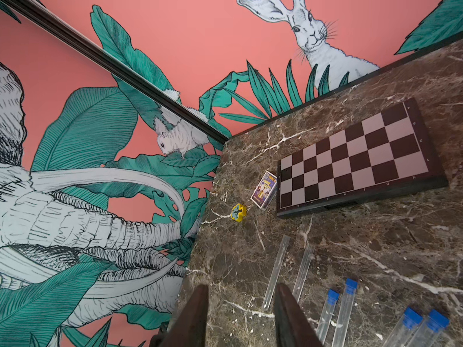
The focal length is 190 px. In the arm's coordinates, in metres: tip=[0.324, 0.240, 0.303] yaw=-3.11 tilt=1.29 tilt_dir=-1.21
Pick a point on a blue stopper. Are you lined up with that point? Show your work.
Blue stopper: at (413, 318)
Spot straight below the gripper: (411, 325)
Gap right in the image ≈ 0.005 m
Gap up in the image ≈ 0.007 m
Image right, in the arm's axes = (cos(yaw), sin(yaw)) = (cos(-3.11), sin(-3.11)) = (-1.000, -0.032)
Image up, in the arm's axes = (-sin(yaw), cos(yaw)) = (0.032, -1.000)
Move = gap right × image right + gap up × image up = 0.005 × (-1.000, -0.032) + 0.007 × (0.032, -1.000) = (-0.005, -0.007) m
New position = tip + move = (0.324, 0.240) + (-0.005, -0.007) = (0.319, 0.233) m
Length of the move = √((-0.005)² + (-0.007)²) = 0.009 m
Lined up (within 0.02 m)? 0.009 < 0.02, so yes
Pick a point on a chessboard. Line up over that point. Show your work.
Chessboard: at (378, 160)
Spot straight below the gripper: (411, 325)
Gap right in the image ≈ 0.055 m (as if seen from straight overhead; perspective puts the point's pixel left of the landing spot)
Gap up in the image ≈ 0.204 m
Image right, in the arm's axes = (cos(yaw), sin(yaw)) = (cos(-3.11), sin(-3.11)) = (-1.000, -0.032)
Image up, in the arm's axes = (-sin(yaw), cos(yaw)) = (0.032, -1.000)
Move = gap right × image right + gap up × image up = 0.055 × (-1.000, -0.032) + 0.204 × (0.032, -1.000) = (-0.048, -0.206) m
New position = tip + move = (0.324, 0.240) + (-0.048, -0.206) = (0.276, 0.034) m
Length of the move = √((-0.048)² + (-0.206)²) = 0.212 m
Lined up to begin with (within 0.02 m)? 0.212 ≥ 0.02, so no
